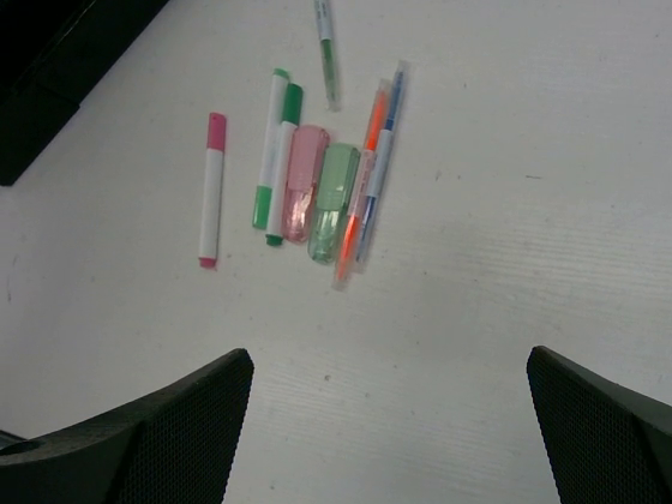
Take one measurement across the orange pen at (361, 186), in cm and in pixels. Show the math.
True size: about 15.2 cm
Endpoints: (338, 286), (386, 80)
Apparent size = sqrt((386 - 338)^2 + (286 - 80)^2) = 212 px
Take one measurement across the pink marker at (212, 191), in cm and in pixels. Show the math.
True size: about 12.2 cm
Endpoints: (207, 268), (218, 114)
Apparent size = sqrt((218 - 207)^2 + (268 - 114)^2) = 154 px
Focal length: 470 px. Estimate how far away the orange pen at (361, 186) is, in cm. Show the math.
Distance = focal length * true size / apparent size = 470 * 15.2 / 212 = 33.7 cm
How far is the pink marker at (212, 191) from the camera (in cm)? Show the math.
Distance = focal length * true size / apparent size = 470 * 12.2 / 154 = 37.2 cm
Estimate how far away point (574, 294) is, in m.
0.29
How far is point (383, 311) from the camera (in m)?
0.33
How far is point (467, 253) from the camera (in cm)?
31.3
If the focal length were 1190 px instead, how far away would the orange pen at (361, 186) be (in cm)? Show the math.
Distance = focal length * true size / apparent size = 1190 * 15.2 / 212 = 85.3 cm
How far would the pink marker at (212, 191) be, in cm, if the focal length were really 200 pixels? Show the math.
Distance = focal length * true size / apparent size = 200 * 12.2 / 154 = 15.8 cm
